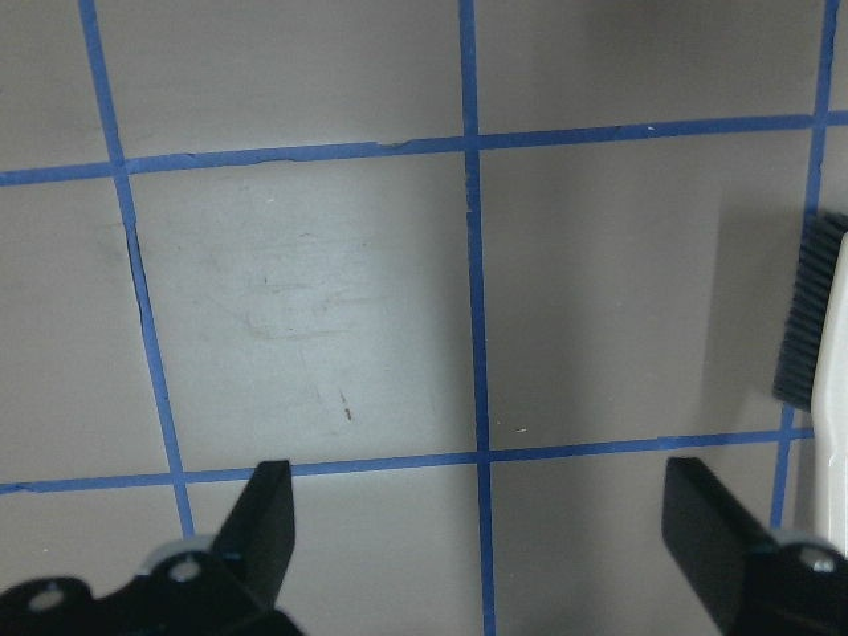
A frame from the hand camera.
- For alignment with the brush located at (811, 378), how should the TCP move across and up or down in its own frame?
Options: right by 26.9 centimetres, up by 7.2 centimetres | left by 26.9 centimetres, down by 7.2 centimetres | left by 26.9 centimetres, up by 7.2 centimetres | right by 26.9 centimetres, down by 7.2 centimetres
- right by 26.9 centimetres, down by 7.2 centimetres
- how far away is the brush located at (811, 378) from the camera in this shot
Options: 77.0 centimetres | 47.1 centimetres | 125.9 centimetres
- 47.1 centimetres
